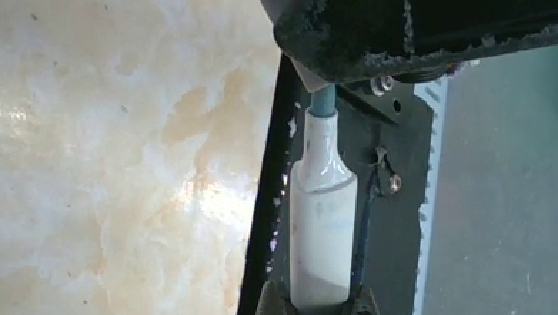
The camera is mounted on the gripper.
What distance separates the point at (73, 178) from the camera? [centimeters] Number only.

20

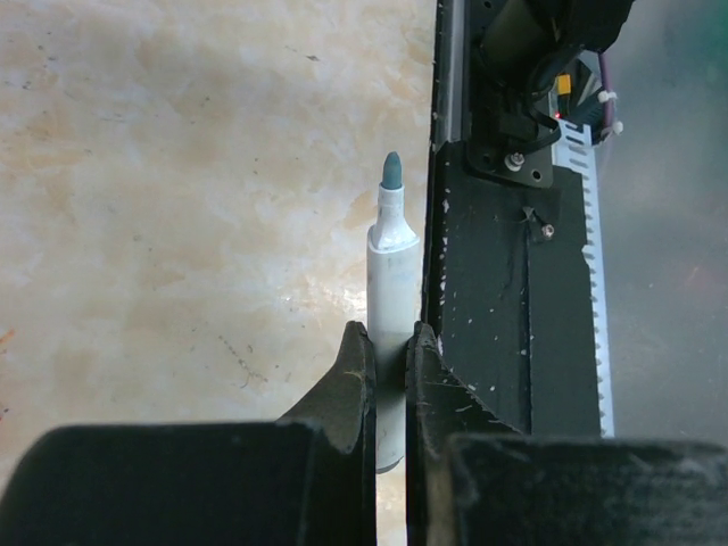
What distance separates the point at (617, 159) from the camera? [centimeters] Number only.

38

